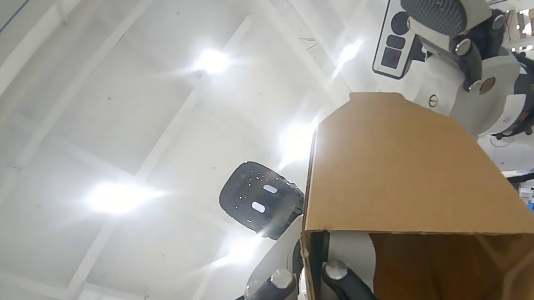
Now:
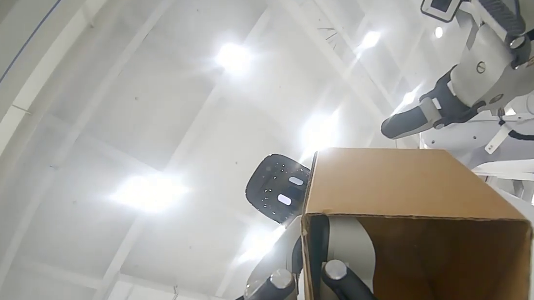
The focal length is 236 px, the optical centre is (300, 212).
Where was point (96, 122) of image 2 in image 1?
[65, 122]
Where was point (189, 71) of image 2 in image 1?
[166, 74]
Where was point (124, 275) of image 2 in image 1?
[91, 284]
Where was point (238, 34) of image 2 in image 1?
[218, 40]
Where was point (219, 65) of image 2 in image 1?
[198, 69]
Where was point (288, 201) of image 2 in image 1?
[262, 209]
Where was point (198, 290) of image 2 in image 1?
[171, 299]
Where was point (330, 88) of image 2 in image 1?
[309, 97]
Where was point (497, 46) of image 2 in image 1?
[447, 71]
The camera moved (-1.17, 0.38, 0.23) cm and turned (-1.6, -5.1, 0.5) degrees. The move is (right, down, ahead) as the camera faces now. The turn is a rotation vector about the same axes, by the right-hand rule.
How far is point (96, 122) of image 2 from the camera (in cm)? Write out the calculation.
Match in image 1: (65, 122)
Lens distortion: too large to triangulate
Depth ≈ 334.6 cm
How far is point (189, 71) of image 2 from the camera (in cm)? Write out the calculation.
Match in image 1: (166, 74)
Lens distortion: too large to triangulate
Depth ≈ 349.0 cm
